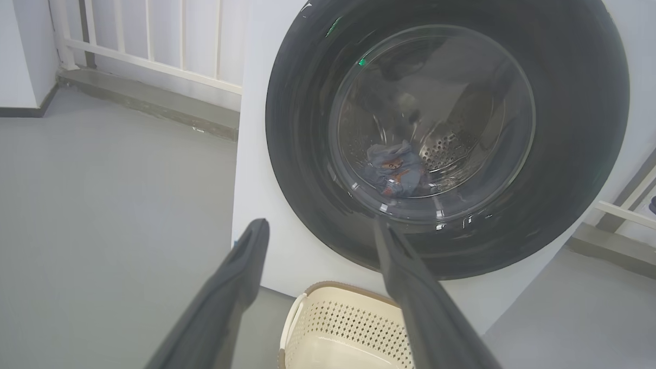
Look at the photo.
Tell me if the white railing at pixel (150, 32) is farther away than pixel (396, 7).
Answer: yep
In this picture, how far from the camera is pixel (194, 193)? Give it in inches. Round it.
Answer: The depth is 37 inches.
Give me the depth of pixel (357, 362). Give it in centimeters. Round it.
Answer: The depth is 55 centimeters.
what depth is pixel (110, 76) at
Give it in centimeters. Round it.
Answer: The depth is 145 centimeters.
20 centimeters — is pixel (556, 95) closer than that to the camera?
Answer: nope
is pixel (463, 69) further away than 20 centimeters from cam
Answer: yep
